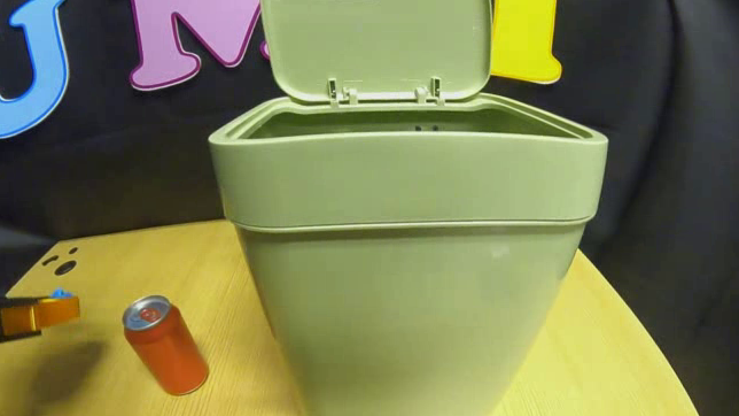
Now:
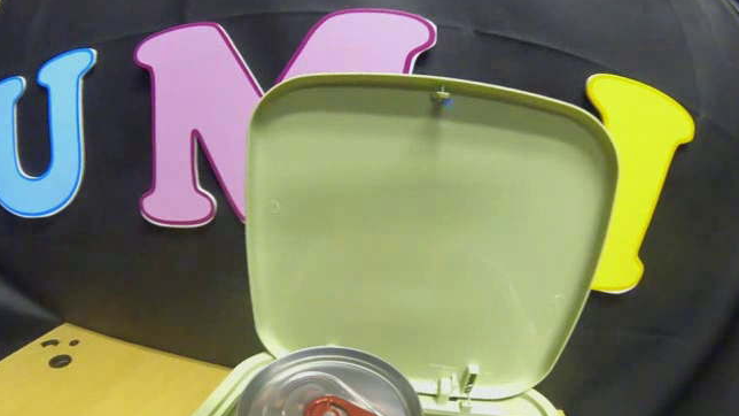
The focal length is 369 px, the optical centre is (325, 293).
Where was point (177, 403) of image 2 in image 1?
[190, 256]
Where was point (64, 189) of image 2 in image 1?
[51, 93]
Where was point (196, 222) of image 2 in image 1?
[184, 77]
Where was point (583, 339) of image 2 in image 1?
hidden
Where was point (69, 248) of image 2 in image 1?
[60, 147]
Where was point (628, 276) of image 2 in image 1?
[549, 70]
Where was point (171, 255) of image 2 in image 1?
[163, 114]
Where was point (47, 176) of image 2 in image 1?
[31, 91]
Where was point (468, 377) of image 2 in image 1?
[434, 83]
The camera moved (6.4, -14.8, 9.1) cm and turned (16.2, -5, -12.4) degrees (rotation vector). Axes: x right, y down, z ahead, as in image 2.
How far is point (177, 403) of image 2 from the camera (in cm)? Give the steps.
In image 1: (190, 256)
Lens distortion: too large to triangulate
Depth ≈ 57.1 cm
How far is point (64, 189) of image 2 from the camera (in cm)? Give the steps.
In image 1: (51, 93)
Lens distortion: too large to triangulate
Depth ≈ 45.0 cm
